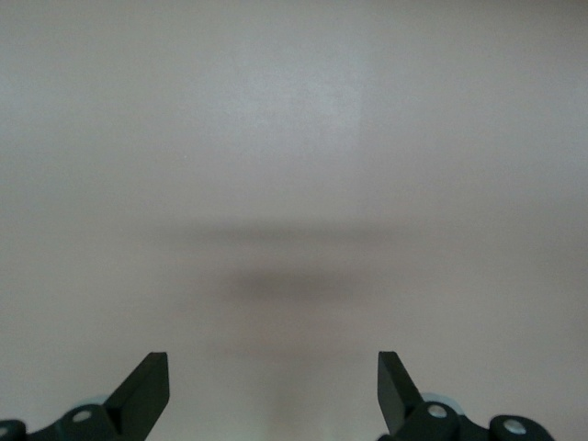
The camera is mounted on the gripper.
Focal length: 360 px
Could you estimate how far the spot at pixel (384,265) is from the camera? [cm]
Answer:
~58.8 cm
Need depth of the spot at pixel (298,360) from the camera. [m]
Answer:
~0.622 m
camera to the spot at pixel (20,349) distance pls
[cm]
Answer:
~61.9 cm
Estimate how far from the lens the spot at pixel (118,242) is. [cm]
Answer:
~58.0 cm
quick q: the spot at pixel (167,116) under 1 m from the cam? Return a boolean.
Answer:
True
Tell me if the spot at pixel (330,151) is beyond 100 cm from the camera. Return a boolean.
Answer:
False
